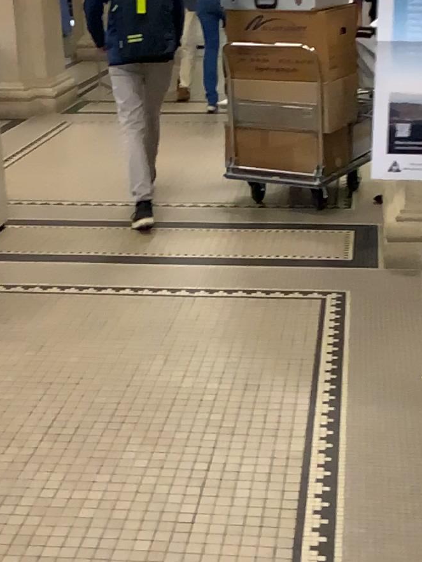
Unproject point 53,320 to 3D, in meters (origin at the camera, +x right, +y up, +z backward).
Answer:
(-0.62, -0.16, -4.05)

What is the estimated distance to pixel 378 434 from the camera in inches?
121

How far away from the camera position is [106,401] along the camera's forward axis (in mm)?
3346

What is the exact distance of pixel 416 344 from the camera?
12.2 feet

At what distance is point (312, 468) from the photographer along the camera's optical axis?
9.53ft

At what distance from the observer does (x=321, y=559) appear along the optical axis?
249 centimetres

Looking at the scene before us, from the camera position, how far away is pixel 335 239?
480 centimetres

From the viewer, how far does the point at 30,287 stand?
4396 mm

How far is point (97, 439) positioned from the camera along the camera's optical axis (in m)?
3.10

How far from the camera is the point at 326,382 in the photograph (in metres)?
3.44

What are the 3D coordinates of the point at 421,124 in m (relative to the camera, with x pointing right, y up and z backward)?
(0.31, 0.23, -1.49)
